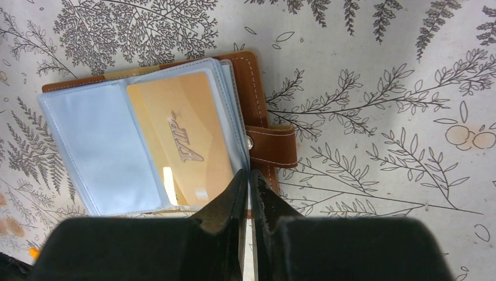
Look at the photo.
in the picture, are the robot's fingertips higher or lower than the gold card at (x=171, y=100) Lower.
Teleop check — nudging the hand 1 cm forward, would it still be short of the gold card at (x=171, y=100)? Yes.
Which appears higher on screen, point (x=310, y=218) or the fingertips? The fingertips.
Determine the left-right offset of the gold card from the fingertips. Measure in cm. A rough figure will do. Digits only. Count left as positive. +4
